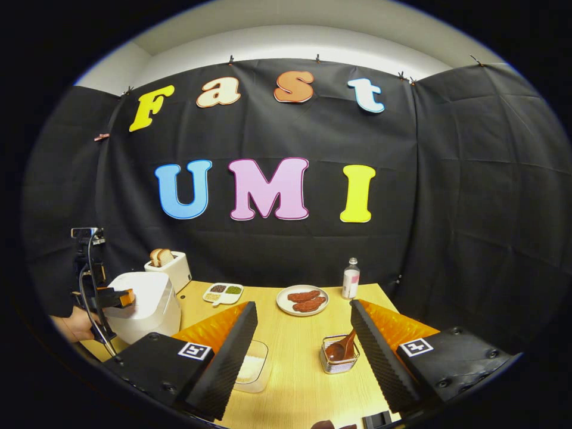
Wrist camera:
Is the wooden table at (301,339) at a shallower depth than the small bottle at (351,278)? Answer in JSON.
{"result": true}
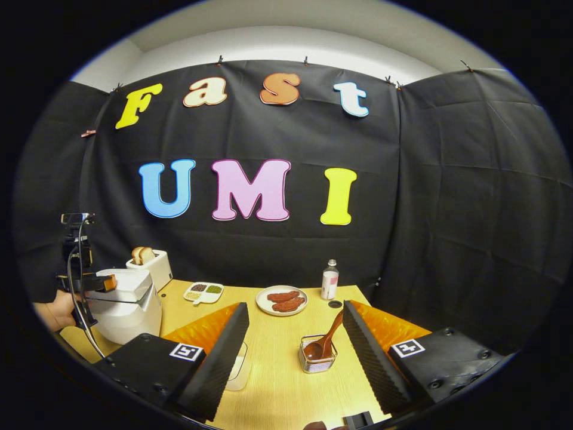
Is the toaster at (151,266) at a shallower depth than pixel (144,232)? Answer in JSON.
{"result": true}
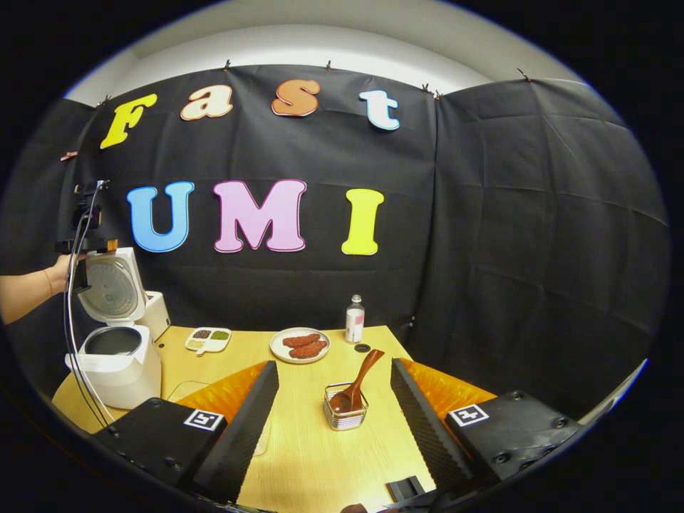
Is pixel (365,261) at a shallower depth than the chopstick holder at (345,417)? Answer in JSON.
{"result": false}
